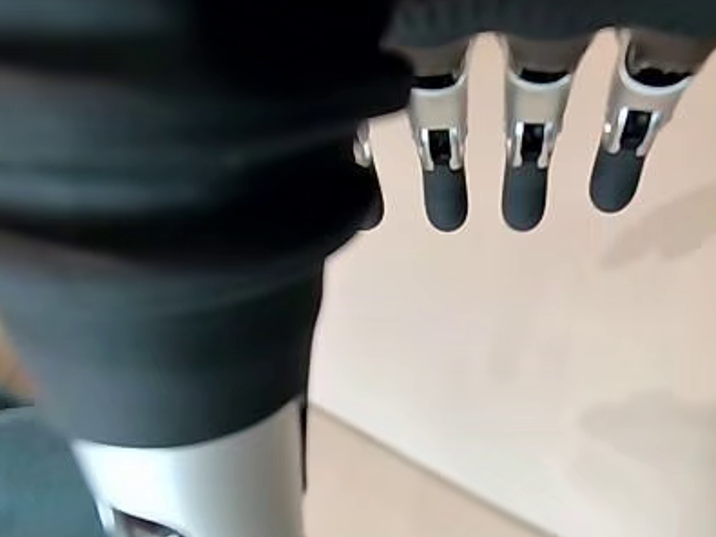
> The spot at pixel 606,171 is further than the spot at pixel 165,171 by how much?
100 millimetres.
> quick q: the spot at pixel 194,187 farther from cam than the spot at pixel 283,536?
No.
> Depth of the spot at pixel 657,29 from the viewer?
67 millimetres.
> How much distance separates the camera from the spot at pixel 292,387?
67 millimetres.
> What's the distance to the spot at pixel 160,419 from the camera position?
60 millimetres.
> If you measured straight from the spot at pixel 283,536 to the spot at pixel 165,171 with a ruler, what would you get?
56 millimetres.
